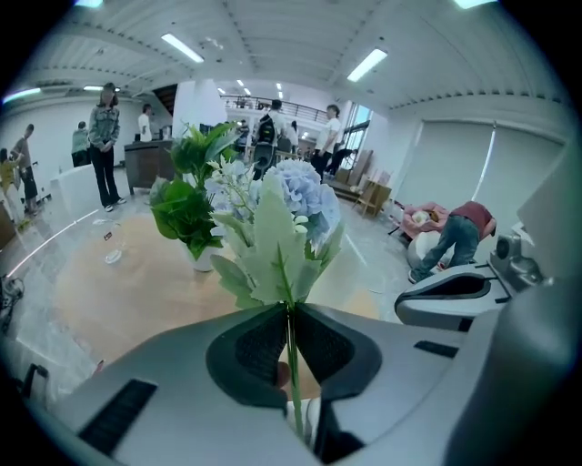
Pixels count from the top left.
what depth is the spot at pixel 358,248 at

150.4 cm or so.

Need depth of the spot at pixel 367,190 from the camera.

Depth: 259.1 cm.

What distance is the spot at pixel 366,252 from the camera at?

Its depth is about 147.8 cm.

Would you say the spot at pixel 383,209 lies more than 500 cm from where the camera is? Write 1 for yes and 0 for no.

0

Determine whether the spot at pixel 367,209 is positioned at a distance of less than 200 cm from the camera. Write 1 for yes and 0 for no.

0

